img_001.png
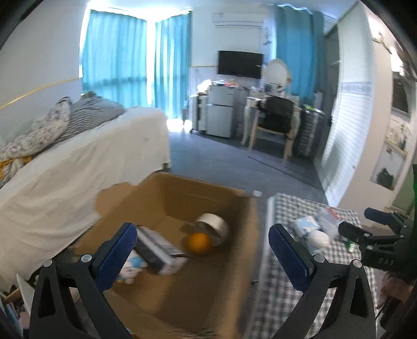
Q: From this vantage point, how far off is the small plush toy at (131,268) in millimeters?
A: 278 mm.
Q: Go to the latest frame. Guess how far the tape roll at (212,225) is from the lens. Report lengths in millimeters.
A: 340 mm.
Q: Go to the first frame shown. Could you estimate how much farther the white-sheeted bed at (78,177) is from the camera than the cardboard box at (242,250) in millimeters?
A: 497 mm.
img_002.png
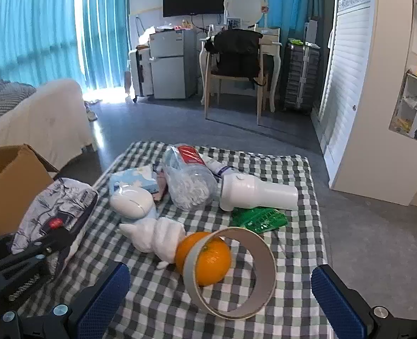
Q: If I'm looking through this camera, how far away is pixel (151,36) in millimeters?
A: 2018 mm.
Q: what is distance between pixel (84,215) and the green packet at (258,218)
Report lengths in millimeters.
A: 207 mm.
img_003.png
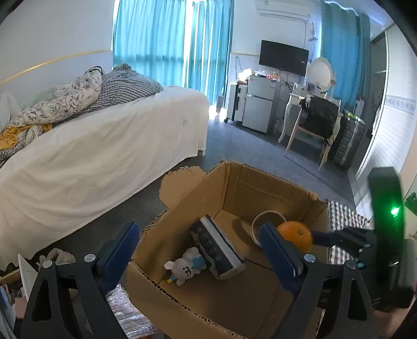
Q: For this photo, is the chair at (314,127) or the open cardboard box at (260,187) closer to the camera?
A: The open cardboard box.
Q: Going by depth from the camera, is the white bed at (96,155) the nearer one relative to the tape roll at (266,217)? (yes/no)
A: No.
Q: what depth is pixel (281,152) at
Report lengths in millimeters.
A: 1893 mm.
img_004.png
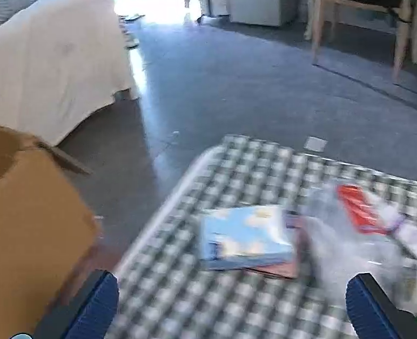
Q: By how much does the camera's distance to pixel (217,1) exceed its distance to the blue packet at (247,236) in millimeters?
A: 1991 mm.
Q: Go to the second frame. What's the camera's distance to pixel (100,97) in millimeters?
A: 2902 mm.
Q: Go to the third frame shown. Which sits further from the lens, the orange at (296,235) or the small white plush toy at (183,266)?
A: The small white plush toy.
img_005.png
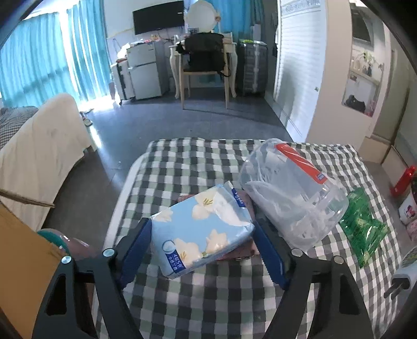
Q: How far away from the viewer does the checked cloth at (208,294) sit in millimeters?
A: 99 mm.
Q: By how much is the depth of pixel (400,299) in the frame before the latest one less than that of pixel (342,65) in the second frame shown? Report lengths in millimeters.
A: 879 mm.
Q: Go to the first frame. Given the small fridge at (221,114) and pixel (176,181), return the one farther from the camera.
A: The small fridge at (221,114).
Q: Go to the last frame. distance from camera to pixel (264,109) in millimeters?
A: 1498 mm.
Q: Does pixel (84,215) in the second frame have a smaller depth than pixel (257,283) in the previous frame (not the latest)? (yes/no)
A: Yes.
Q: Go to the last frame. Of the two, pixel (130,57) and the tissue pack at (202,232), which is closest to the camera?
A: The tissue pack at (202,232).
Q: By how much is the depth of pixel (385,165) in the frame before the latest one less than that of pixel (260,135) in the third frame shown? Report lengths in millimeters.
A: 1219 mm.
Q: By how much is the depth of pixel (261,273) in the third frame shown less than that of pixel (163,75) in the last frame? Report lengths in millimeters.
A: 1532 mm.
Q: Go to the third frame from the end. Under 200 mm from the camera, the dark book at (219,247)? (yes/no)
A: No.
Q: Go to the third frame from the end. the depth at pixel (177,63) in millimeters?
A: 2748 mm.
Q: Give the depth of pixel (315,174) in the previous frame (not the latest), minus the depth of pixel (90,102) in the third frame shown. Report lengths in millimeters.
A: -469 mm.
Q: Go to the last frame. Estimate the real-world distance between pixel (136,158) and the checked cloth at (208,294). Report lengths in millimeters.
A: 1106 mm.
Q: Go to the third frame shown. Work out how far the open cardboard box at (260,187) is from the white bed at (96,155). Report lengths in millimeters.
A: 741 mm.
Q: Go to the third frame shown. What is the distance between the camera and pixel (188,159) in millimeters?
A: 1574 mm.
